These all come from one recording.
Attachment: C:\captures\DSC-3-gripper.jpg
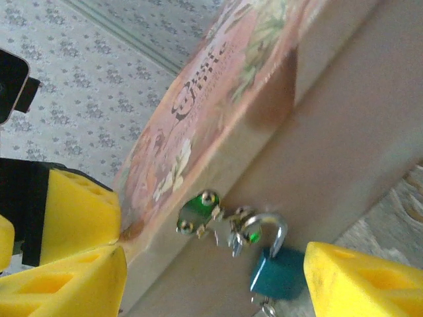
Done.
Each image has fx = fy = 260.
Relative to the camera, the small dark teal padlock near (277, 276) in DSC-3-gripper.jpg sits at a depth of 120 mm.
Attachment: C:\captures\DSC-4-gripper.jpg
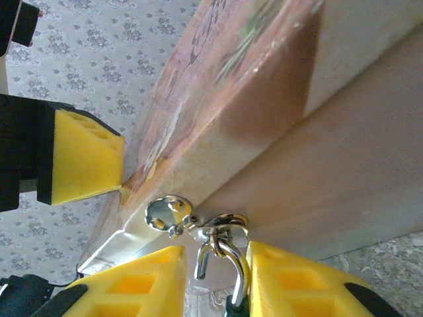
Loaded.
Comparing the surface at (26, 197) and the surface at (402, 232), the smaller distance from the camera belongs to the surface at (402, 232).
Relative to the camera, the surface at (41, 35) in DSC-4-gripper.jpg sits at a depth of 588 mm.
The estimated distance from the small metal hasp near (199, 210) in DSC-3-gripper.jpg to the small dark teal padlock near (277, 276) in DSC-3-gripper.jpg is 54 mm.
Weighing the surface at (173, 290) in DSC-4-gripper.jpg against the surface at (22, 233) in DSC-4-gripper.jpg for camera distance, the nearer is the surface at (173, 290) in DSC-4-gripper.jpg.
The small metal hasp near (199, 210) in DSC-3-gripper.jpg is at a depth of 101 mm.
